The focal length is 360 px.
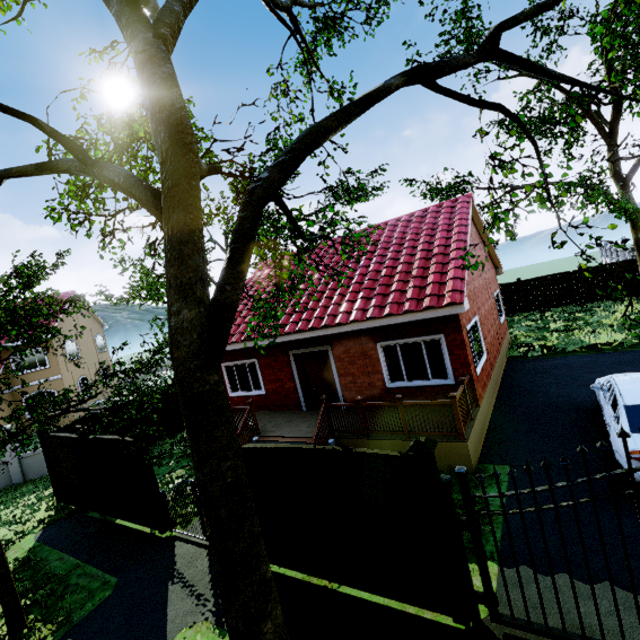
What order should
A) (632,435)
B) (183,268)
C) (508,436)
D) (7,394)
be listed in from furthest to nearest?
(7,394)
(508,436)
(632,435)
(183,268)

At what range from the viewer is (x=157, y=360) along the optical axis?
674 cm

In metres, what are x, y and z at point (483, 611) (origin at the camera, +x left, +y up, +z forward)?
(-2.30, -4.11, 5.35)

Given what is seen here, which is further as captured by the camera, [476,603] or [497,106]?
[476,603]

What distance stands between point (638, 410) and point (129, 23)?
10818 millimetres

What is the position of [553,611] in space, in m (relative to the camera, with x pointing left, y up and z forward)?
(-3.12, -3.90, 5.12)

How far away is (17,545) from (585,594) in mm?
13547

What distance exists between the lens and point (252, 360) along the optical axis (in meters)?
14.0

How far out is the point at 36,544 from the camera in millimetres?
10009

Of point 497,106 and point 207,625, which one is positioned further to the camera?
point 207,625

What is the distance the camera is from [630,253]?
2766cm

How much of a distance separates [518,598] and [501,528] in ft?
4.49

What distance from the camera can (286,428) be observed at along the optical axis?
1178 centimetres

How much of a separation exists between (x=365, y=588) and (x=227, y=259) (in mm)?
5678

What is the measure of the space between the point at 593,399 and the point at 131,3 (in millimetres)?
13203

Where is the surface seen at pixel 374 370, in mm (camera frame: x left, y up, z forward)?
(-1662, -1569, 11404)

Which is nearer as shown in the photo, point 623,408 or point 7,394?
point 623,408

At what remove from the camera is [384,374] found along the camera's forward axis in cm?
1122

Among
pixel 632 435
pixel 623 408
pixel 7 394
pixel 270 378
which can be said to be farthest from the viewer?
pixel 7 394

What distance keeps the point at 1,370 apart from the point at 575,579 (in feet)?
99.6

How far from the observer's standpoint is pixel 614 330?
1607 centimetres

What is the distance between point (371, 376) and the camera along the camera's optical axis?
11.5 m

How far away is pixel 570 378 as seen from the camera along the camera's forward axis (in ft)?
40.7
